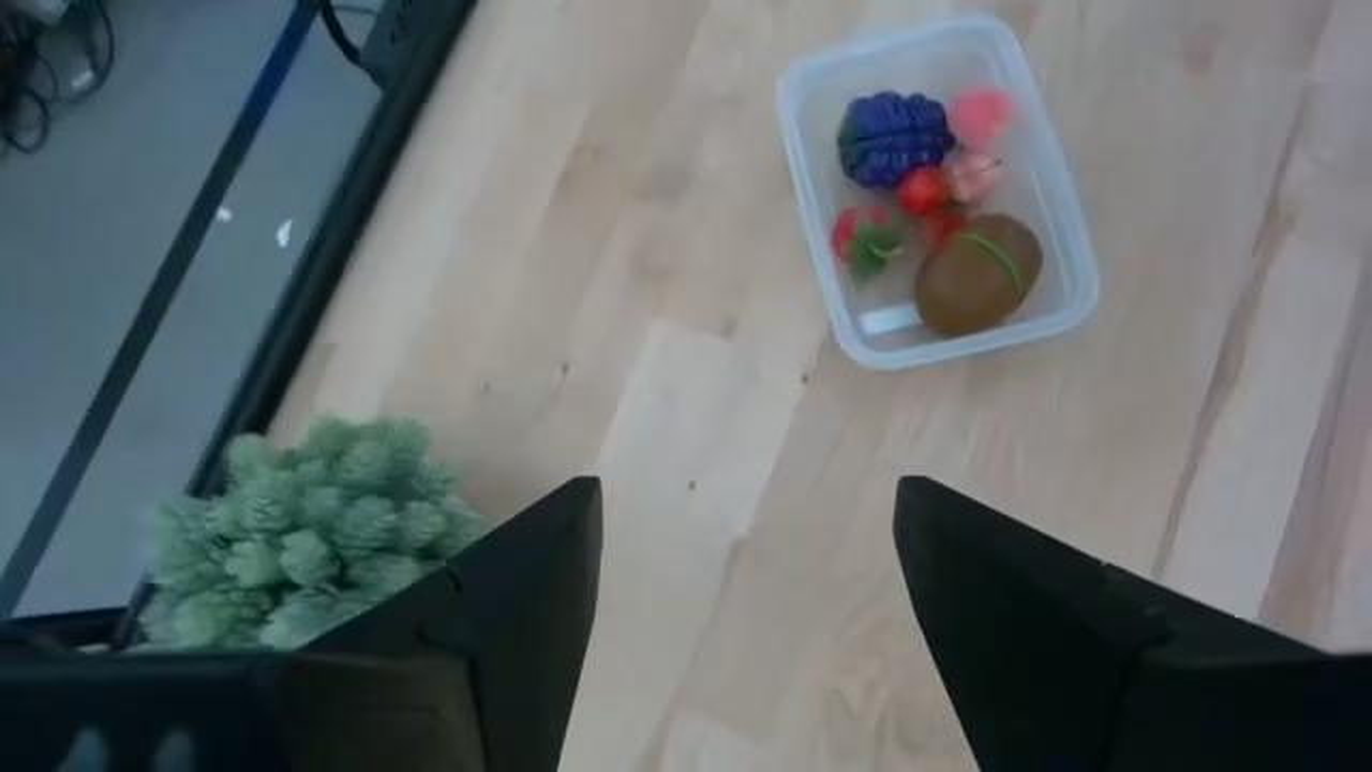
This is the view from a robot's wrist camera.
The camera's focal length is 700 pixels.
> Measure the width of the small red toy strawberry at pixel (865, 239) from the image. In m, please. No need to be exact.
Approximately 0.03 metres
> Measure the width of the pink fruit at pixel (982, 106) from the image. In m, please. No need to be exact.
Approximately 0.03 metres
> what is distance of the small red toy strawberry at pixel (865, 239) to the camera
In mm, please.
Approximately 358 millimetres
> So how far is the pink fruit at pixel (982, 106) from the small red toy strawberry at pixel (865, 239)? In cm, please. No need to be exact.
Approximately 8 centimetres
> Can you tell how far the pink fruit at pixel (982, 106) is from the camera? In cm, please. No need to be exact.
Approximately 34 centimetres
